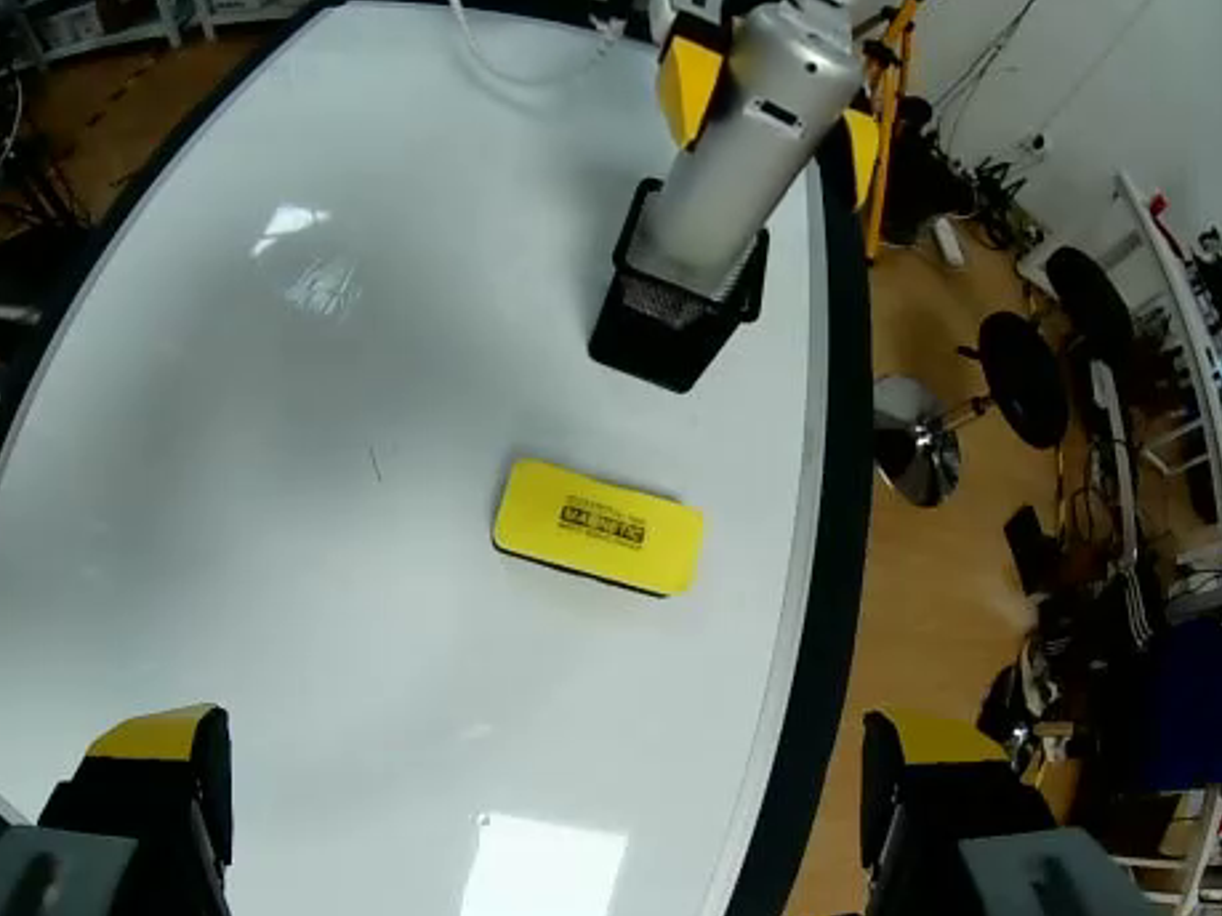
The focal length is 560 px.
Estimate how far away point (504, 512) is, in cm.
29.0
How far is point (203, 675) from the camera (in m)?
0.27
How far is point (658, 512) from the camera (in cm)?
29.8
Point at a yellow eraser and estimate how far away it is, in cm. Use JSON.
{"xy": [576, 523], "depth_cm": 29.2}
